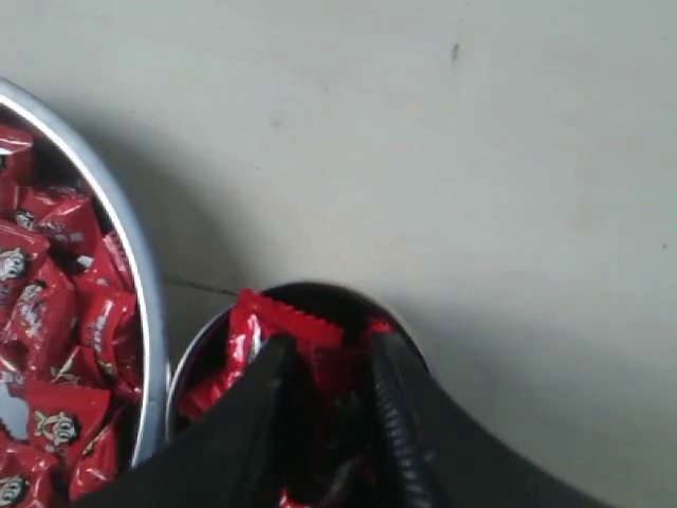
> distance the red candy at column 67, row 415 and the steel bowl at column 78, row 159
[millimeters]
~87 mm.
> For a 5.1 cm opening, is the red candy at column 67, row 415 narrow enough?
Yes.
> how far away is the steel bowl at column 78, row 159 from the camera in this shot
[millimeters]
~178 mm.
